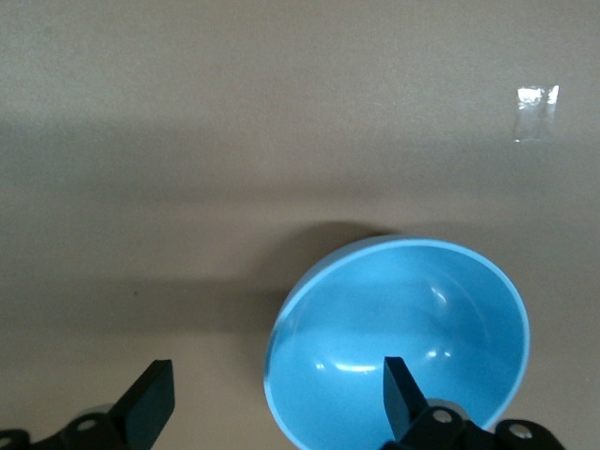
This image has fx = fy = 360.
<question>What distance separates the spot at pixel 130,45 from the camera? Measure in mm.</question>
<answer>176 mm</answer>
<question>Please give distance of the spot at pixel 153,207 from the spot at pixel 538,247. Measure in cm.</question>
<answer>23.3 cm</answer>
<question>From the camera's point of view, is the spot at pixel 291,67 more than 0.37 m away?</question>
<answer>no</answer>
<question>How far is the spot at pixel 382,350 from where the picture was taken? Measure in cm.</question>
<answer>22.3 cm</answer>
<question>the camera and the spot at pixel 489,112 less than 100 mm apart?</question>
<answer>no</answer>
